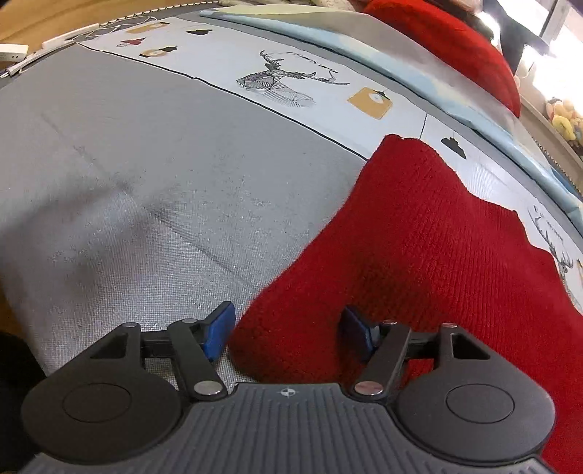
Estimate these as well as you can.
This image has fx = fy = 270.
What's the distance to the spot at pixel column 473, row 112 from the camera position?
~556 millimeters
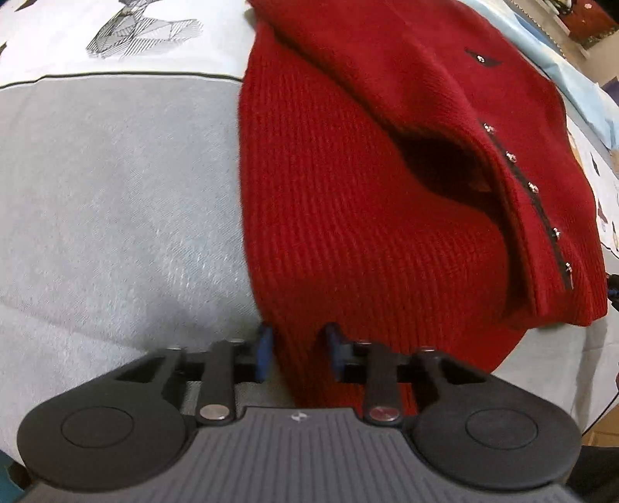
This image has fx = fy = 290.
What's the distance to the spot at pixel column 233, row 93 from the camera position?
~178 millimeters
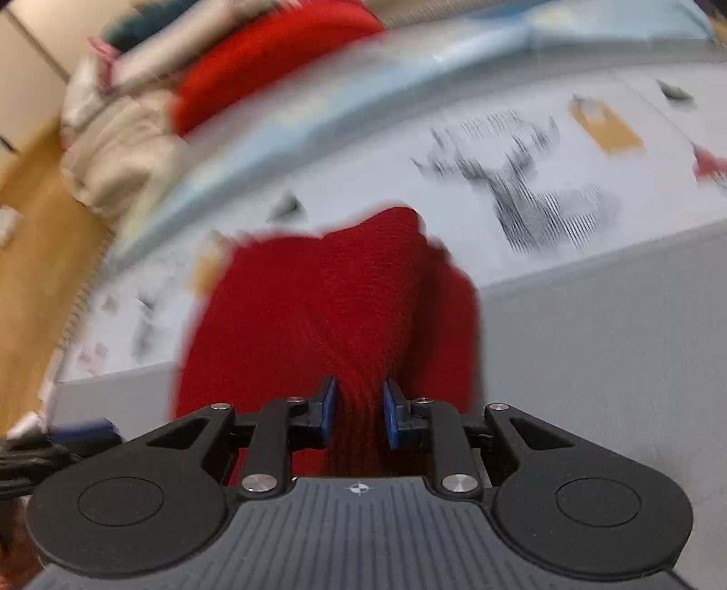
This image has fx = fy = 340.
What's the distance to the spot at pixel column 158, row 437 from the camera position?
~70 millimeters
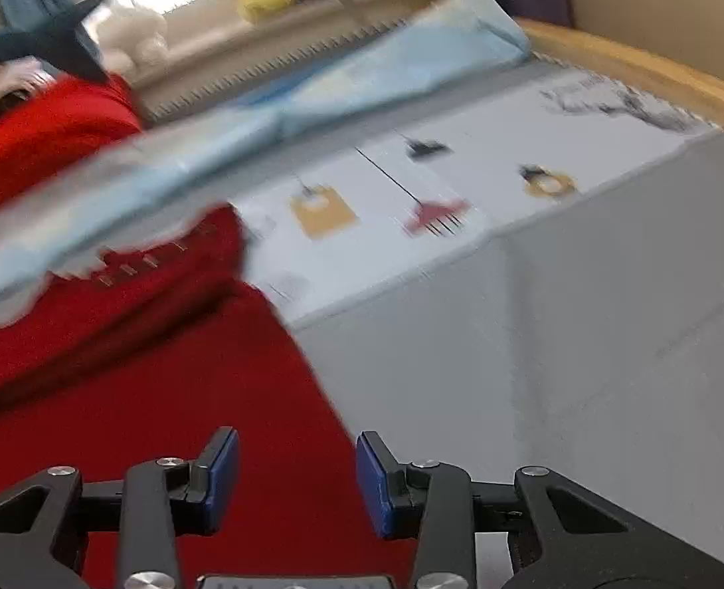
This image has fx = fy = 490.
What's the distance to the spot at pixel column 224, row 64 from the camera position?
~1280 millimeters
